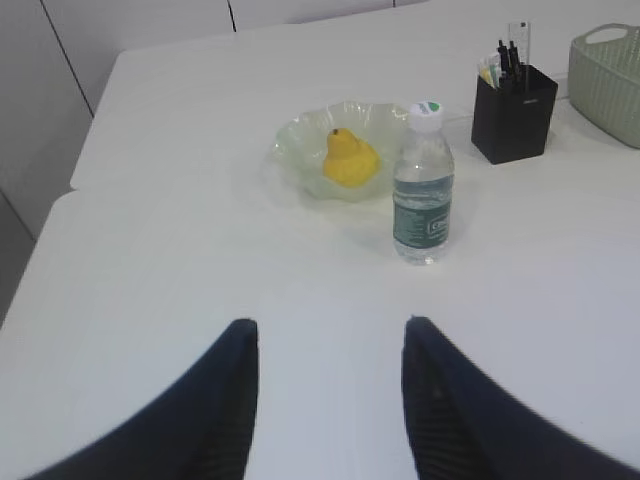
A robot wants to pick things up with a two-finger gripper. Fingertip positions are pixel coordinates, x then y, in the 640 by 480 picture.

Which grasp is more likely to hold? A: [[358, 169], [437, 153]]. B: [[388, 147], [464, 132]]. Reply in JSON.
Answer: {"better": "B", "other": "slips"}

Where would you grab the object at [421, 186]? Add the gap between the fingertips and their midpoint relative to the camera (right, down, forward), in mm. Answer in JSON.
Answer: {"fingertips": [[389, 143], [461, 136]], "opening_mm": 66, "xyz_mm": [99, -79, 463]}

